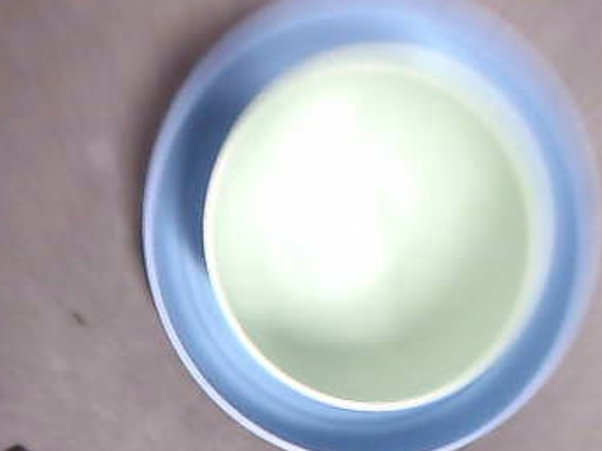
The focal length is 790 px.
What's the z-distance of point column 234, row 128 from the camera? Don't use digits.
Answer:
thirty-three centimetres
For this image, determine the depth of the plate located at column 179, row 202. Don't use digits.
Answer:
thirty-four centimetres
If I drew a straight line from the bowl located at column 365, row 225 to point column 92, row 264, how long would it be? Don't use digits.
Answer:
twelve centimetres
How far is the bowl located at column 365, row 225 from me, looking through this camera? Don't use digits.
Answer:
thirty-seven centimetres
Please give distance of point column 69, row 13 from the plate located at column 179, row 202. Don't use digits.
Answer:
nine centimetres
How far away does point column 92, row 264 sit from the point where this was shot? Don't use digits.
Answer:
thirty-four centimetres
